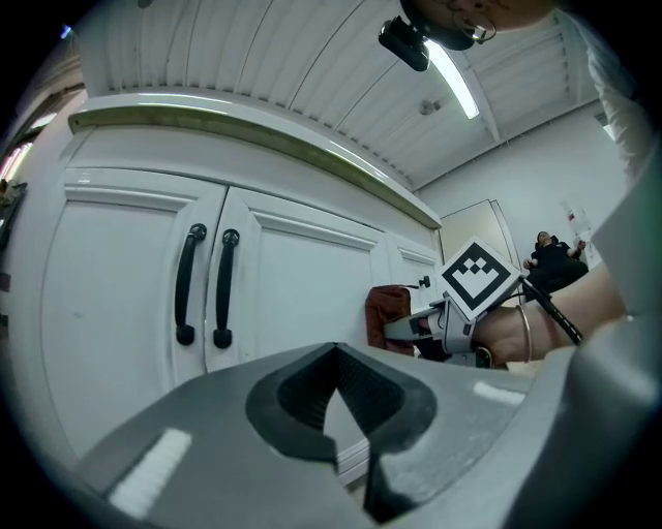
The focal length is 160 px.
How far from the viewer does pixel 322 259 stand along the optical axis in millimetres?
223

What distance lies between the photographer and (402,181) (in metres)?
2.67

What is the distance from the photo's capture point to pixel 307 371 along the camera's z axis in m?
0.07

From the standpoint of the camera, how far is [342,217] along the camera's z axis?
26.3 cm

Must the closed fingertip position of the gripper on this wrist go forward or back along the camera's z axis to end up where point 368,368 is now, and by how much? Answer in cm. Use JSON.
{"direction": "back", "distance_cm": 3.7}

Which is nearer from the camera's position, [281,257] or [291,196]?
[281,257]

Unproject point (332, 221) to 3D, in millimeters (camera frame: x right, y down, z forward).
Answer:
(1, -72, 245)

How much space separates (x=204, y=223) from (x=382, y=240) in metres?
0.30

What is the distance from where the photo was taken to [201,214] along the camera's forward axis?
0.14 m

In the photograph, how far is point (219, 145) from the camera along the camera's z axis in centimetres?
16.3

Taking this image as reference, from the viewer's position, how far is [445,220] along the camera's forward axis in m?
2.21

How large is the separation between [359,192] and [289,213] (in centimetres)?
17.9

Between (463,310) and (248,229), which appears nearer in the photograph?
(463,310)

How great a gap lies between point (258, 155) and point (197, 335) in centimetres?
25.1

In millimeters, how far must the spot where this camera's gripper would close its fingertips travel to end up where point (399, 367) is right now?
49

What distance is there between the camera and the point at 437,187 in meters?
2.45

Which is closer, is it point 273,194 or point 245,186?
point 245,186

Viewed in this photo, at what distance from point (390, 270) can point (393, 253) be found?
0.137ft

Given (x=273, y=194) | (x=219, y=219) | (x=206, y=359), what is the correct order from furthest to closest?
(x=273, y=194) > (x=219, y=219) > (x=206, y=359)

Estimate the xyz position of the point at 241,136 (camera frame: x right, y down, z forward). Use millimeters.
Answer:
(-140, -201, 180)

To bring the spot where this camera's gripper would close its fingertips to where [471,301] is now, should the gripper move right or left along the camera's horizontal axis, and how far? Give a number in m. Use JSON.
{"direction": "right", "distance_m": 0.123}

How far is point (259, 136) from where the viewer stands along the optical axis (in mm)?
188

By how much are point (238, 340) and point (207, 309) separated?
0.04m

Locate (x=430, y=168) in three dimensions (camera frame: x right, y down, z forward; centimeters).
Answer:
(189.3, -187.1, 241.7)

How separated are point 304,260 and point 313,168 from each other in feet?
0.57

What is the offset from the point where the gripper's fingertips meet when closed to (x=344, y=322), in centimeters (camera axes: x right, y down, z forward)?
(1.1, 3.0, 10.8)

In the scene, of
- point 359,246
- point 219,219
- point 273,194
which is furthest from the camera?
point 359,246
